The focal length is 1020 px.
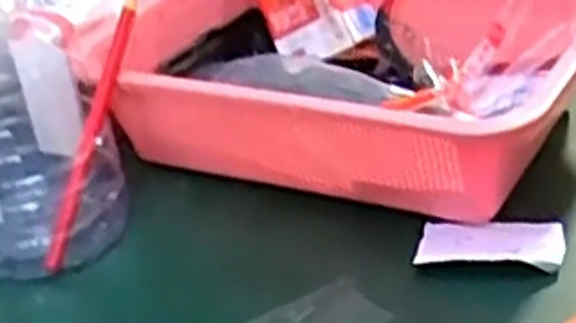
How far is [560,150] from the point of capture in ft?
1.930

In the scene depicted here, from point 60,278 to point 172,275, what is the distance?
60 mm

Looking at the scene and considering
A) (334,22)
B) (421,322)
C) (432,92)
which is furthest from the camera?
(334,22)

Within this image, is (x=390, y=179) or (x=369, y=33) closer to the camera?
(x=390, y=179)

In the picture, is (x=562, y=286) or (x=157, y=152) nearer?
(x=562, y=286)

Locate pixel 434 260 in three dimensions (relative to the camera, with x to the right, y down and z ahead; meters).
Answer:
(0.075, 0.051, 0.519)

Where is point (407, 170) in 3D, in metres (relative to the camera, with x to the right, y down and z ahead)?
(0.062, 0.005, 0.532)

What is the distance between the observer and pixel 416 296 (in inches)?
20.03

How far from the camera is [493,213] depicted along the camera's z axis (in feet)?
1.804

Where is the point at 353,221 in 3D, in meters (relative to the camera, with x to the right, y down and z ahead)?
(0.037, 0.034, 0.579)

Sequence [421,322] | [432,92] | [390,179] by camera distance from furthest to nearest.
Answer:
[432,92], [390,179], [421,322]

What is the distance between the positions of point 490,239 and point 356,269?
7.2 cm

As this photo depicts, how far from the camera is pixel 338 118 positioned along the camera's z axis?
1.718 ft

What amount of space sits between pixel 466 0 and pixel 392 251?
22.2 cm

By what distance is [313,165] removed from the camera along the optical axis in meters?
0.569

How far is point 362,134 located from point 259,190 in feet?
0.362

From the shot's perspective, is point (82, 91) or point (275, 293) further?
point (82, 91)

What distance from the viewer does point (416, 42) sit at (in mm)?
676

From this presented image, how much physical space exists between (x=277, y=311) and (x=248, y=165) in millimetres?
110

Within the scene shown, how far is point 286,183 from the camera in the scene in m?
0.595

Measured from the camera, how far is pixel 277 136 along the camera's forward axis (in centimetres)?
56.0

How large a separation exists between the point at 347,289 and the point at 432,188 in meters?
0.071

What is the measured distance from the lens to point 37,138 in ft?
2.038
